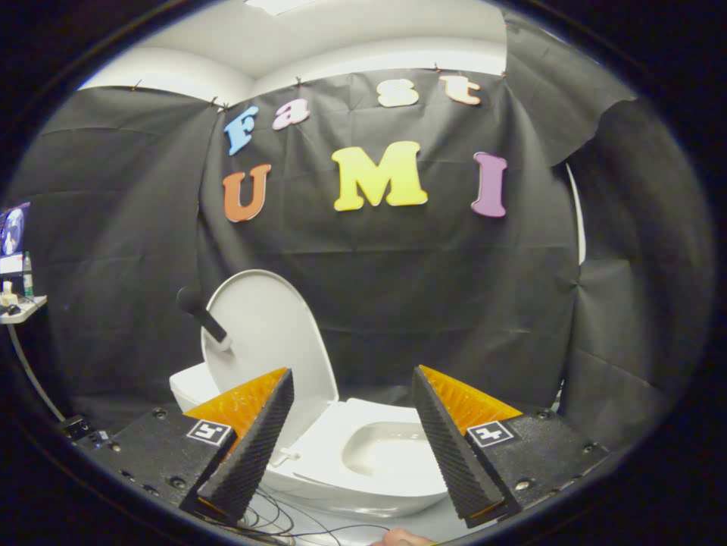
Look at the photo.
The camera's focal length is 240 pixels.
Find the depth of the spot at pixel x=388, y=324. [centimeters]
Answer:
That's 104.0 cm.
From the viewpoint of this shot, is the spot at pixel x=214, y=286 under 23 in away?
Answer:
no
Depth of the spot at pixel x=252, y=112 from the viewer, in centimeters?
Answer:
Maybe 104.1 cm.
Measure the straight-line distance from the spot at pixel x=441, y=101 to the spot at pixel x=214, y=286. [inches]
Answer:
It comes to 64.6 in.
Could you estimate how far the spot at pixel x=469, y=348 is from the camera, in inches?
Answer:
It's roughly 37.3 in from the lens.
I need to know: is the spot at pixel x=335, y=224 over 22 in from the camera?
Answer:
yes
